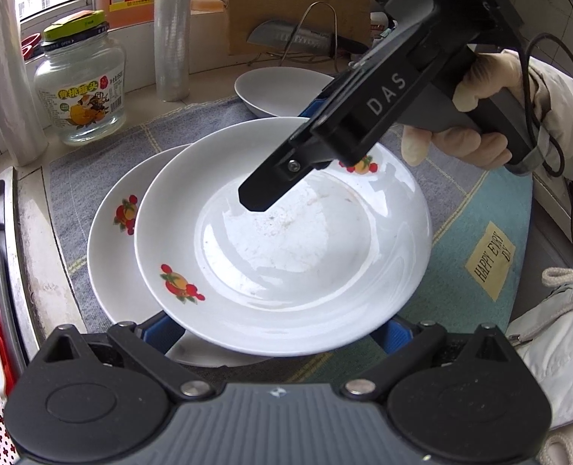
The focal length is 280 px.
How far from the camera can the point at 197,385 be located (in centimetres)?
6.0

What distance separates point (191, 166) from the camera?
18.1 cm

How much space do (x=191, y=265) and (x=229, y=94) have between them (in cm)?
29.9

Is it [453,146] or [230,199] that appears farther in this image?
[230,199]

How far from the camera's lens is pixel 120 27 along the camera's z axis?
26.1cm

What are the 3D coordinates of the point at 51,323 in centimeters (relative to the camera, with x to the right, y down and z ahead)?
(-16.8, 6.4, 14.0)

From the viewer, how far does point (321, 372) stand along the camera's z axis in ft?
0.525

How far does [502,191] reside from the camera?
1.186ft

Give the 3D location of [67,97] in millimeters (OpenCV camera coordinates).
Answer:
(-222, -142, 197)

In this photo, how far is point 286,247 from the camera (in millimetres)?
179

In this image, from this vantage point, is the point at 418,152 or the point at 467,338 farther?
the point at 418,152

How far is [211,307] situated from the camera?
0.460 ft

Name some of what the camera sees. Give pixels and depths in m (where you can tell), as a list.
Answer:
- green lid [75, 25]
- blue-grey cloth mat [93, 167]: 0.227 m
- white bowl [277, 92]: 0.367 m

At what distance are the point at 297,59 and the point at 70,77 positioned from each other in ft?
1.343

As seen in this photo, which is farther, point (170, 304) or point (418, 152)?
point (418, 152)

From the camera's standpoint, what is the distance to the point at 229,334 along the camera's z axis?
11.8 centimetres

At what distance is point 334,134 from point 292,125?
122 millimetres

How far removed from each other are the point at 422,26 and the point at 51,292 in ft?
0.908
